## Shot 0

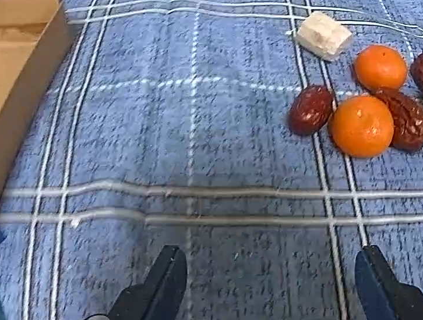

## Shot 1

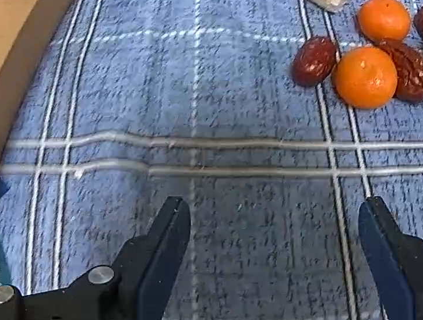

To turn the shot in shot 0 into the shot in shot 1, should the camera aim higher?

No

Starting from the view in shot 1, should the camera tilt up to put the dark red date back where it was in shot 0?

Yes

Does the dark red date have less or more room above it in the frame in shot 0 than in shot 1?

More

